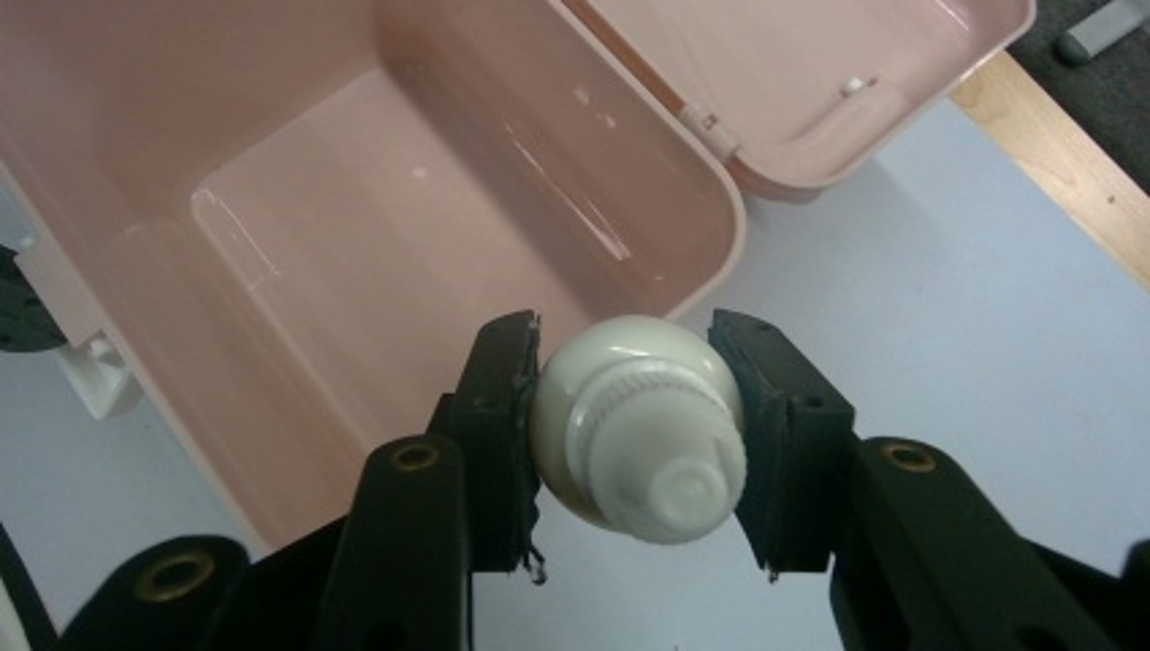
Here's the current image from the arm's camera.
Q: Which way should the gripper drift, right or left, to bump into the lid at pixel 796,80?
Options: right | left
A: right
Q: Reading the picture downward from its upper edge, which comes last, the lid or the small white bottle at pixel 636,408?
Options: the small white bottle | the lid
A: the small white bottle
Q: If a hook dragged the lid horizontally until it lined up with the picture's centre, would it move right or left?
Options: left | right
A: left
